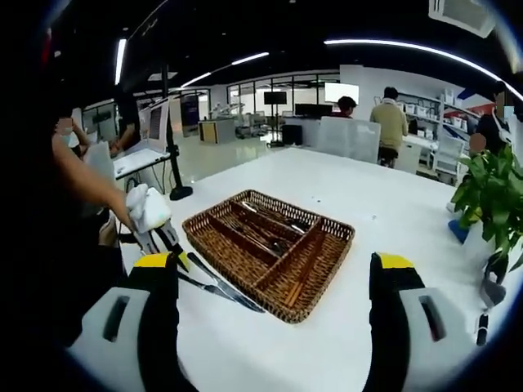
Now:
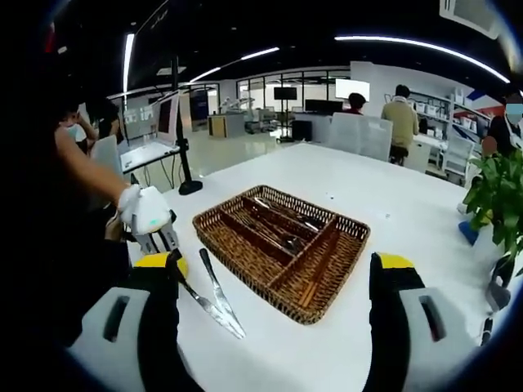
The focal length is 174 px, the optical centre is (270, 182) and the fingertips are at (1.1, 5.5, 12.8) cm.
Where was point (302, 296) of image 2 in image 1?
[288, 296]
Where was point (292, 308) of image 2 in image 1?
[278, 307]
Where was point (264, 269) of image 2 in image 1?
[251, 270]
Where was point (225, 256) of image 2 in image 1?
[213, 258]
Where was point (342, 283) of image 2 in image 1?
[327, 283]
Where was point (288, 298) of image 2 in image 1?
[273, 298]
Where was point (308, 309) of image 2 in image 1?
[294, 309]
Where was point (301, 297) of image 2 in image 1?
[287, 297]
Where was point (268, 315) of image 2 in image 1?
[256, 315]
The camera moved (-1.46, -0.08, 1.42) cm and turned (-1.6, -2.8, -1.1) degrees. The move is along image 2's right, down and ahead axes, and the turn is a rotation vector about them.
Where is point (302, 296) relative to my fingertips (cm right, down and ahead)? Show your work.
Same point in image 1: (288, 296)
Lens distortion: too large to triangulate
Depth ~ 24.8 cm
Right of the camera ~ 5.6 cm
Down from the camera ~ 19.8 cm
From the fingertips = (right, down, depth) - fingertips = (5.6, 19.8, 24.8) - (1.1, 5.5, 12.8) = (4.5, 14.3, 12.0) cm
Between the fingers? no
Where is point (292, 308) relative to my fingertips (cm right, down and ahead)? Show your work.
Same point in image 1: (278, 307)
Lens distortion: too large to triangulate
Depth ~ 20.3 cm
Right of the camera ~ 3.3 cm
Down from the camera ~ 18.5 cm
From the fingertips = (right, down, depth) - fingertips = (3.3, 18.5, 20.3) - (1.1, 5.5, 12.8) = (2.2, 13.0, 7.5) cm
Between the fingers? no
